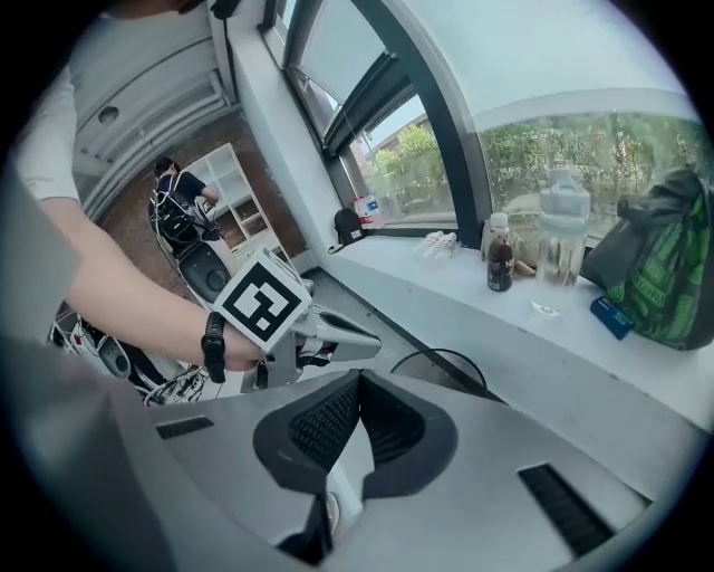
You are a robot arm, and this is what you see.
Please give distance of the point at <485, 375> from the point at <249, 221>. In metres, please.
approx. 2.302 m

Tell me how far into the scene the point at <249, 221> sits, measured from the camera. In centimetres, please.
approx. 166.5 cm

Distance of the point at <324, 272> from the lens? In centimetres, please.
approx. 214.0 cm

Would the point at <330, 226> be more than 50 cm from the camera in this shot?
yes

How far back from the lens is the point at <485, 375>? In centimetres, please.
approx. 36.5 cm

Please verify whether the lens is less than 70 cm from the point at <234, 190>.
no

